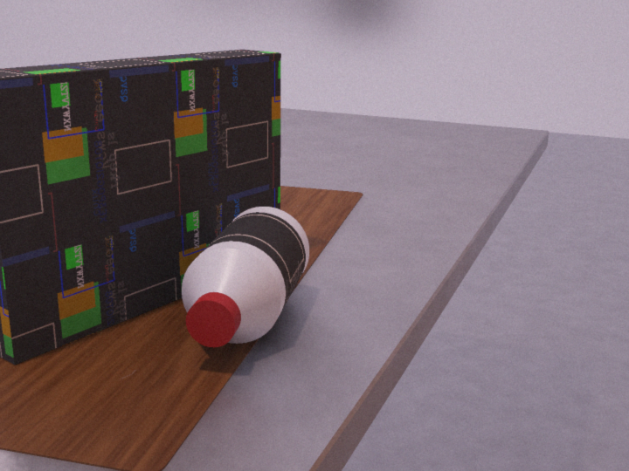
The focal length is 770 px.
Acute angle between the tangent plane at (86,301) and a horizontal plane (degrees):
90 degrees
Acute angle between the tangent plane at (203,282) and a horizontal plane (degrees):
50 degrees
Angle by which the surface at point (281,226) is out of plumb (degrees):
57 degrees
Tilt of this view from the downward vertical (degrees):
72 degrees
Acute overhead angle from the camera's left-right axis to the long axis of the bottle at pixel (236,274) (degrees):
80 degrees
